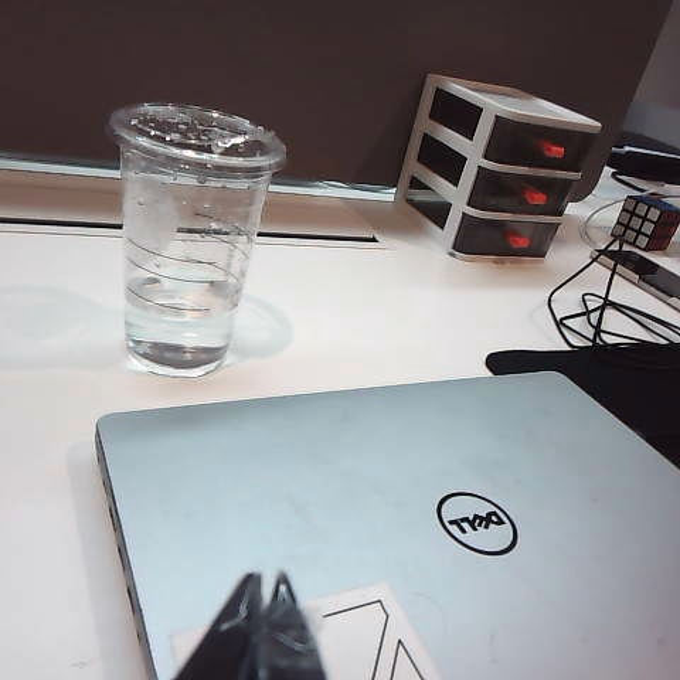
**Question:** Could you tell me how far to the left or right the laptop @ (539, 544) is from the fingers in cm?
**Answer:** Right 10.8 cm.

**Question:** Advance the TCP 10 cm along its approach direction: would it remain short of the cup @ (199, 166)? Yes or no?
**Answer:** Yes.

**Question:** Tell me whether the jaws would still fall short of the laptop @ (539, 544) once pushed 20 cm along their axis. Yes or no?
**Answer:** No.

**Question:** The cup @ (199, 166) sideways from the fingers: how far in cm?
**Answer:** Left 5.8 cm.

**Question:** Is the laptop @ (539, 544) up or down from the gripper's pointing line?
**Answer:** Down.

